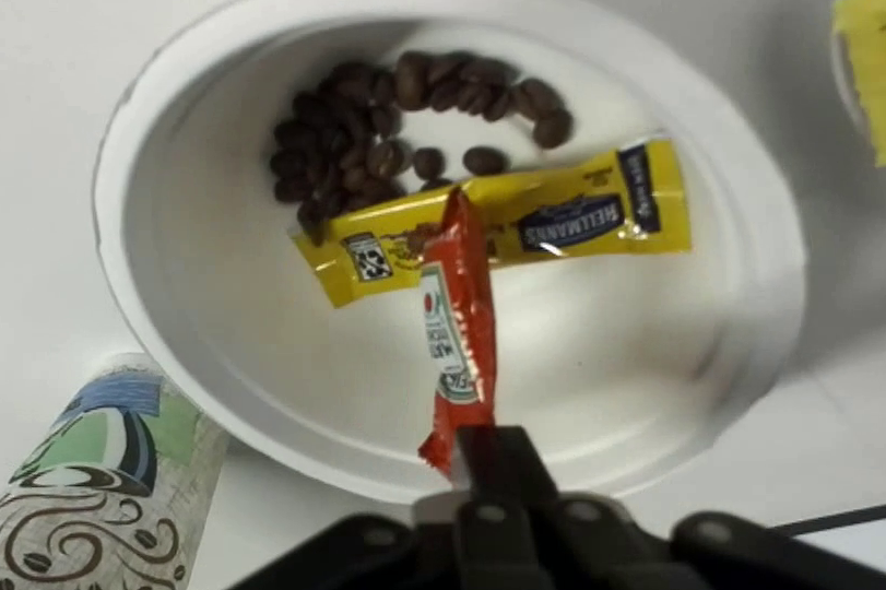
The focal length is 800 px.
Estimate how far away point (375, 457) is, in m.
0.24
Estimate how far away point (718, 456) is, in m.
0.28
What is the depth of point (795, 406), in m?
0.25
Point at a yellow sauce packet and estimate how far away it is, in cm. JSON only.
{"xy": [577, 219], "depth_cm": 18.9}
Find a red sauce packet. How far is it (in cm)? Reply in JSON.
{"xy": [468, 316], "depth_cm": 17.1}
